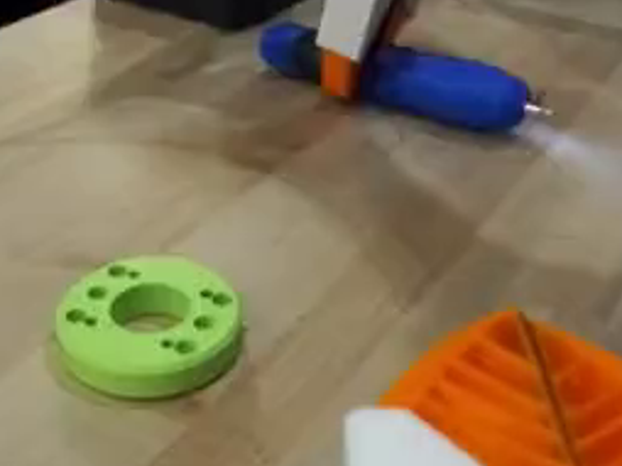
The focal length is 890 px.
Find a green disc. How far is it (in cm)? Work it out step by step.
Pixel: (150, 317)
Opposite edges: (55, 328), (241, 328)
Apparent span = 241 - 55 = 186 px
Real span ~ 8.7 cm
Depth = focal length * real span / apparent span = 890 * 8.7 / 186 = 41.6 cm
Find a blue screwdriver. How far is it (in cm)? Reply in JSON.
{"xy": [454, 91], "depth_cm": 60.8}
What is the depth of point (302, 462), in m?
0.385
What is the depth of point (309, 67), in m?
0.667
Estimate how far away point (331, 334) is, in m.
0.453
